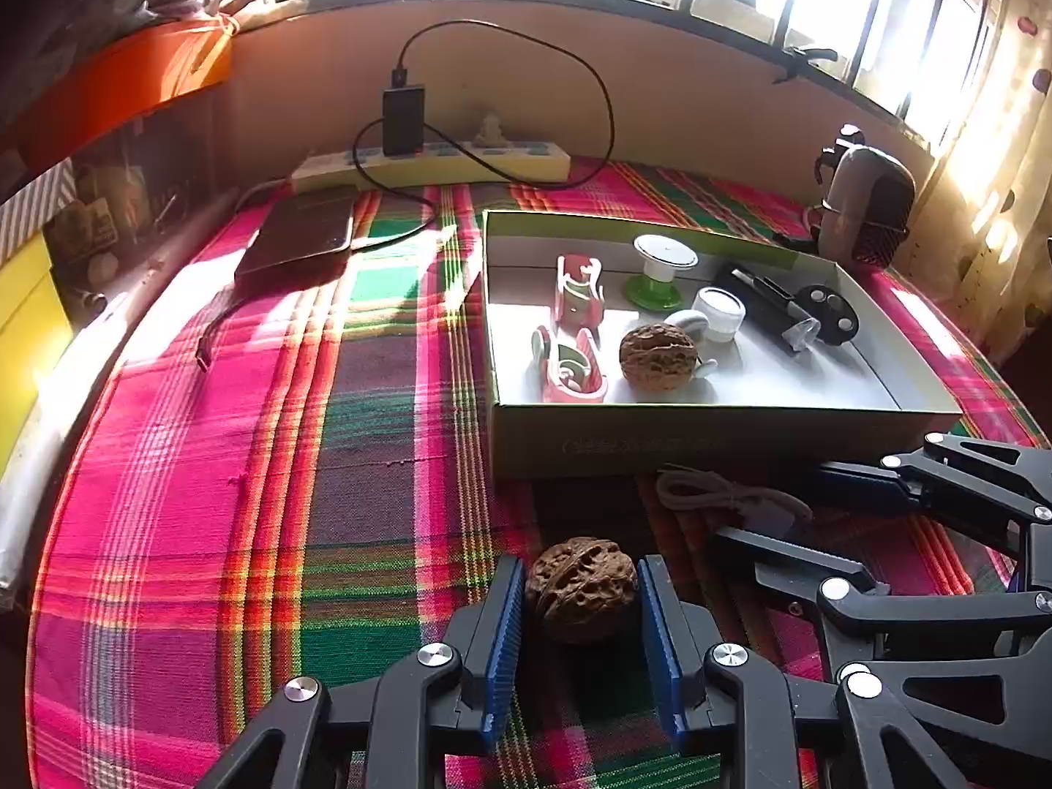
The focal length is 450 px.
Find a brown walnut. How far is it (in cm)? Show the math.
Pixel: (581, 586)
Endpoints: (528, 610), (635, 570)
Apparent size = sqrt((635 - 528)^2 + (610 - 570)^2) = 114 px
Physical size: about 2.9 cm
Distance from the camera = focal length * physical size / apparent size = 450 * 2.9 / 114 = 11.4 cm
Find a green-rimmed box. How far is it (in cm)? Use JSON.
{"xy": [865, 398], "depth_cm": 22.2}
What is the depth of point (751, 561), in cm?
12.6
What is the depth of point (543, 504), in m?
0.146
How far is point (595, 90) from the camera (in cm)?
38.8
